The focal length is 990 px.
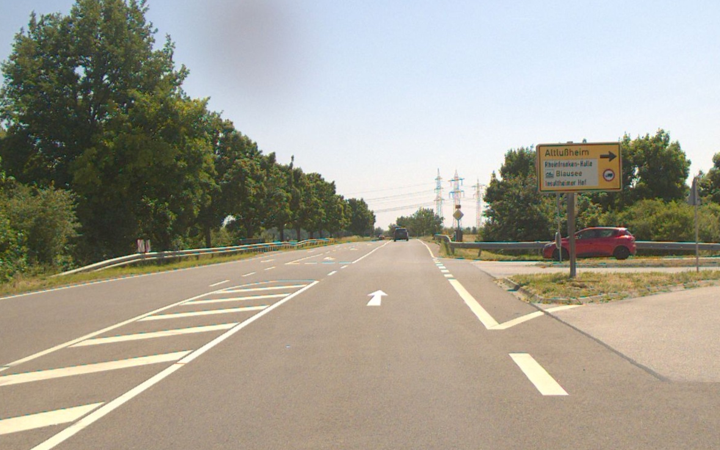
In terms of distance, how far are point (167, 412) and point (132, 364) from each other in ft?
10.4

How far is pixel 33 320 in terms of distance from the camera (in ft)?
56.7

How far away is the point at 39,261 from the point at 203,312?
2184 cm

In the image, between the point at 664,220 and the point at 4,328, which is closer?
the point at 4,328

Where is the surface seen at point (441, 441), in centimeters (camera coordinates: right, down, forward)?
(59, 150, 716)

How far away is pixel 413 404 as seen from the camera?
28.7 feet

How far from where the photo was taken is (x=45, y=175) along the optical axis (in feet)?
154

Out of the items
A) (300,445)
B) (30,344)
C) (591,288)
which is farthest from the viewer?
(591,288)

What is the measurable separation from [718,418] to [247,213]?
67.4 meters

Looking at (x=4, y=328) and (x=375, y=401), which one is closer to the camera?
(x=375, y=401)

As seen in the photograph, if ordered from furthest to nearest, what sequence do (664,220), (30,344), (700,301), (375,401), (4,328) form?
(664,220) > (700,301) > (4,328) > (30,344) > (375,401)

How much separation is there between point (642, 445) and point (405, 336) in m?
7.27

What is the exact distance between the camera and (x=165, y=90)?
45.4 meters

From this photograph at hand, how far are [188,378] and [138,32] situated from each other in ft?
131

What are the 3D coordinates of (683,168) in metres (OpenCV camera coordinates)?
(25.45, -4.28, 76.25)

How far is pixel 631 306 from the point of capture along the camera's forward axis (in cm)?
1917

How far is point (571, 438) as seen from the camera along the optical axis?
287 inches

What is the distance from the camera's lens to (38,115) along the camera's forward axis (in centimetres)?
4566

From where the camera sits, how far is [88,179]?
1787 inches

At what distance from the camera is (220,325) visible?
1578 cm

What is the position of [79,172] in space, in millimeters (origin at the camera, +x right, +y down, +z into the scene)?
(-12288, -2193, 44289)

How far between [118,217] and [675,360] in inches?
1516

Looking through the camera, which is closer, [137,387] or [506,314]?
[137,387]
